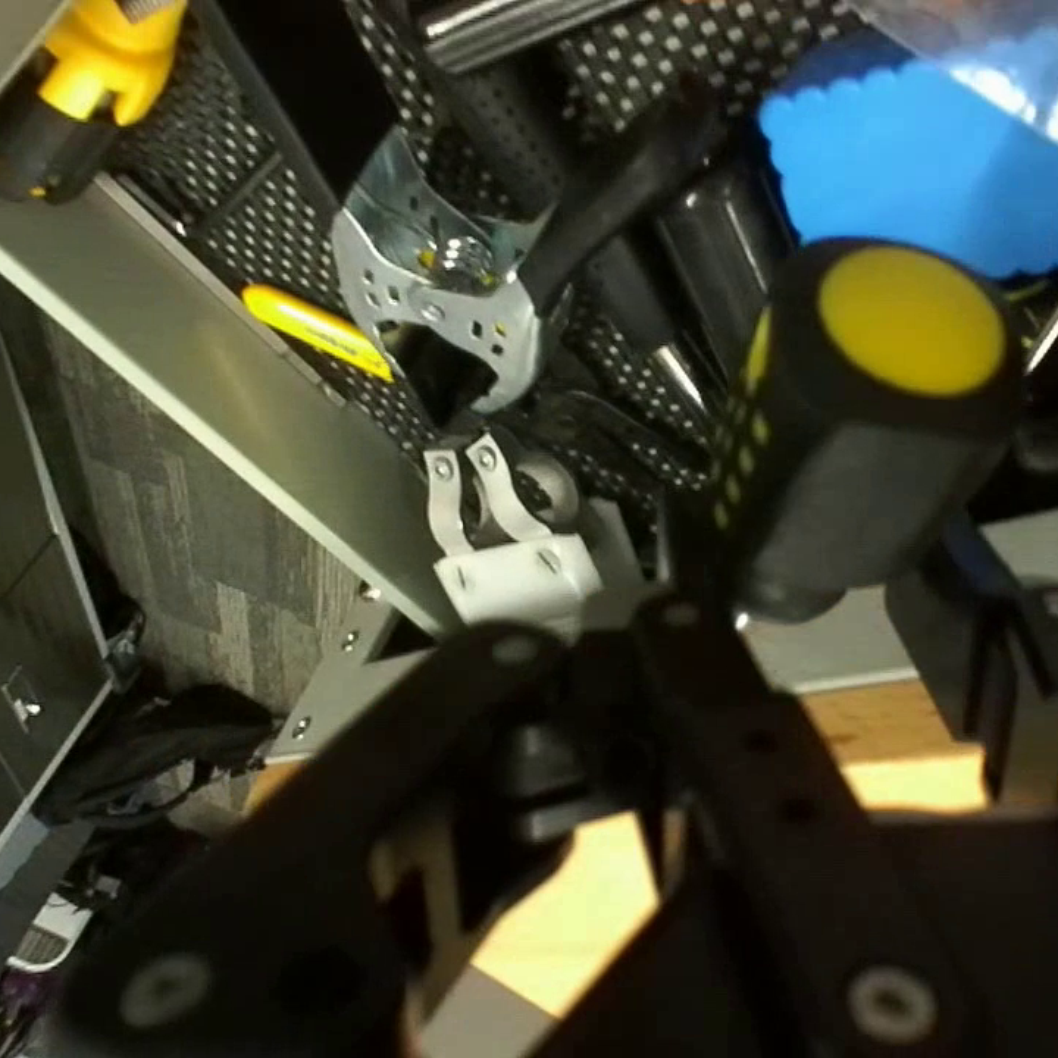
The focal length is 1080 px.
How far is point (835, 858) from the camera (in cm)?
7.8
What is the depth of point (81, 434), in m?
1.944
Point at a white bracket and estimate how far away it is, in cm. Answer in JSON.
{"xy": [519, 581], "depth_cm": 39.3}
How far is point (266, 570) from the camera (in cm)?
208.3
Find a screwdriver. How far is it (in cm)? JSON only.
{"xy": [877, 428], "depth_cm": 11.8}
